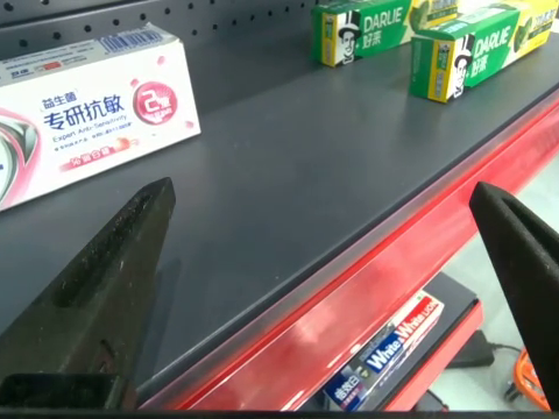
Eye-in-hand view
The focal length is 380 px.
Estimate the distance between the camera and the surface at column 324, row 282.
Approx. 180 millimeters.
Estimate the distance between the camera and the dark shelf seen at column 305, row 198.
Approx. 206 millimeters.
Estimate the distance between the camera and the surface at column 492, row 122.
Approx. 254 millimeters.
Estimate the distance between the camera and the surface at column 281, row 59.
Approx. 358 millimeters.
